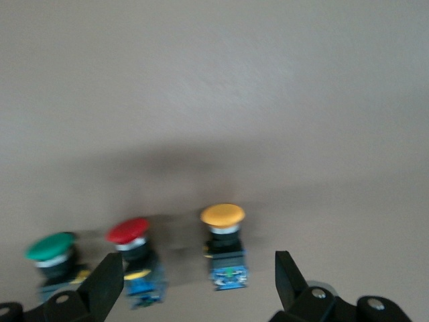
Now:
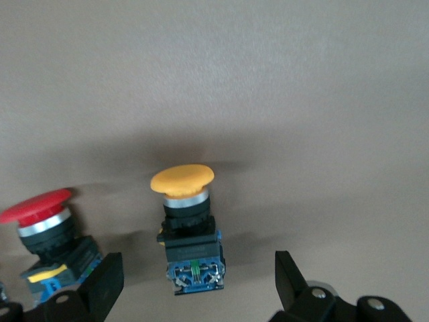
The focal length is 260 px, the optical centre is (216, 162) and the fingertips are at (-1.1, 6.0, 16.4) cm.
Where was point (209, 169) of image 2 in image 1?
[241, 209]
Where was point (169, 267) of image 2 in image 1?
[210, 272]
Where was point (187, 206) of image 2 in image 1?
[226, 233]
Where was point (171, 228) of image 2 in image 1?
[215, 246]
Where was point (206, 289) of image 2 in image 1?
[236, 287]
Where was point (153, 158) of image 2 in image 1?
[201, 199]
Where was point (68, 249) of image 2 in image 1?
[144, 259]
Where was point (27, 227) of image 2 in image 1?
[124, 244]
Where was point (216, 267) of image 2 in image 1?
[243, 272]
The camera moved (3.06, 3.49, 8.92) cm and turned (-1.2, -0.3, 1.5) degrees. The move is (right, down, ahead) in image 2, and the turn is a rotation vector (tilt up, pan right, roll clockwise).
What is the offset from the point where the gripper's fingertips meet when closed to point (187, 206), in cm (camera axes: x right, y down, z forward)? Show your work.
Same point in image 1: (226, 233)
Lens distortion: small
With the camera's turn undone = (226, 233) rotated by (1.2, 0.3, -1.5) degrees = (229, 227)
Shift in x = 229 − 187 = 42 px
Pixels from centre = 229 − 216 = 13 px
Depth = (focal length × move right − pixels from centre × move ahead) / shift = (260 × 3.06 − 13 × 8.92) / 42 = (795.6 − 115.96) / 42 = 679.64 / 42 = 16.2 cm
Right of the camera = (x − centre x) × depth / focal length = (187 − 216) × 16.2 / 260 = -1.8 cm
Down from the camera = (y − centre y) × depth / focal length = (206 − 162) × 16.2 / 260 = 2.7 cm
Offset = (right, down, depth) − fingertips = (-1.8, 2.7, 16.2) − (-1.1, 6.0, 16.4) = (-0.7, -3.3, -0.2) cm
Between the fingers? no
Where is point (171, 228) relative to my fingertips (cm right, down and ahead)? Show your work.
Same point in image 1: (215, 246)
Lens distortion: small
With the camera's turn undone = (215, 246) rotated by (1.2, 0.3, -1.5) degrees = (218, 240)
Shift in x = 218 − 171 = 47 px
Pixels from centre = 218 − 216 = 2 px
Depth = (focal length × move right − pixels from centre × move ahead) / shift = (260 × 3.06 − 2 × 8.92) / 47 = (795.6 − 17.84) / 47 = 777.76 / 47 = 16.5 cm
Right of the camera = (x − centre x) × depth / focal length = (171 − 216) × 16.5 / 260 = -2.9 cm
Down from the camera = (y − centre y) × depth / focal length = (228 − 162) × 16.5 / 260 = 4.2 cm
Offset = (right, down, depth) − fingertips = (-2.9, 4.2, 16.5) − (-1.1, 6.0, 16.4) = (-1.8, -1.8, 0.1) cm
Between the fingers? maybe
